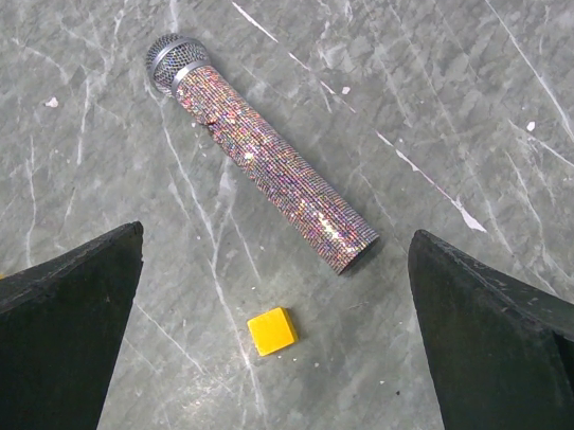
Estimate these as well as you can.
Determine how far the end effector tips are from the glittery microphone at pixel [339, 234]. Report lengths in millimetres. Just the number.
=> 154
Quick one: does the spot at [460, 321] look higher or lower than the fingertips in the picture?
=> lower
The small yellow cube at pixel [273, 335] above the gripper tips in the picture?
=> no
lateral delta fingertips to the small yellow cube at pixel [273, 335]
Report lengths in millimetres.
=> left by 7
